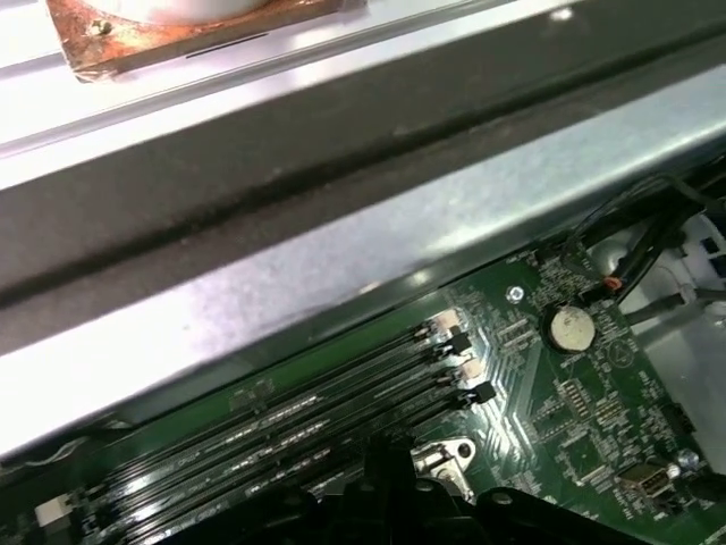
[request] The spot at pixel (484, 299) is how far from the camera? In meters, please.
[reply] That's 0.199 meters.
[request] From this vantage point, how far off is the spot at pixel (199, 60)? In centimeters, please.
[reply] That's 22.9 centimeters.
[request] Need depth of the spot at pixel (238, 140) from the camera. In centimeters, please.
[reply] Around 3.7 centimeters.
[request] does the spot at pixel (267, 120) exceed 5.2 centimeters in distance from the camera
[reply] no
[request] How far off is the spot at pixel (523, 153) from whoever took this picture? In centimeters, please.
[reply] 4.2 centimeters, roughly.
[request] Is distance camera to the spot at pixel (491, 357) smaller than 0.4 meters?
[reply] yes
